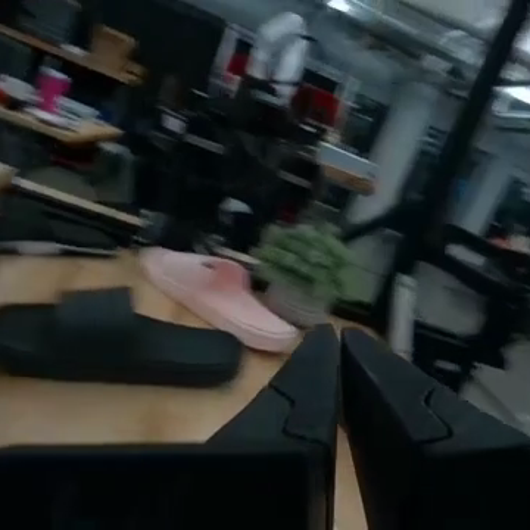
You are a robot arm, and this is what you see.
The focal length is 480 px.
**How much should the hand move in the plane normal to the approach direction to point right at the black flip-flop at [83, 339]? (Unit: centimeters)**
It's 18.7 cm to the left and 13.4 cm down.

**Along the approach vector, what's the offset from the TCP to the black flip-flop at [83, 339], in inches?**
Roughly 10.0 in.

